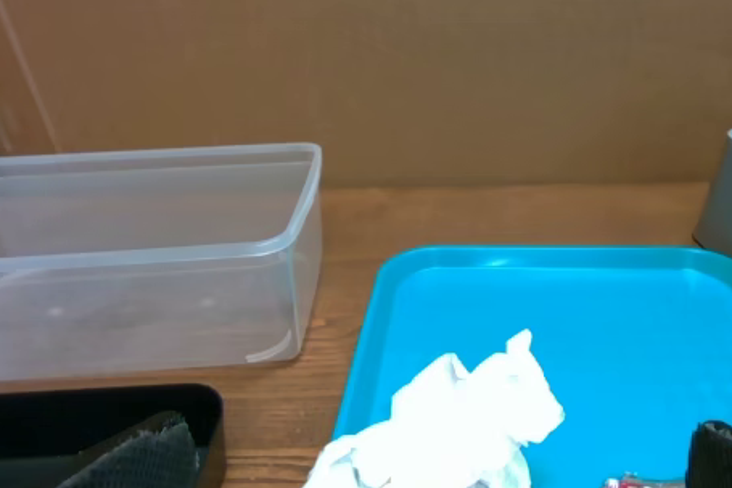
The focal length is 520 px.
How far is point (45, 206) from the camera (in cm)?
45.6
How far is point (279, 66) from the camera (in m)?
0.571
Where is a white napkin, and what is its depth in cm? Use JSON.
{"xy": [438, 456], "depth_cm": 23.9}
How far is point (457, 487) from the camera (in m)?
0.235
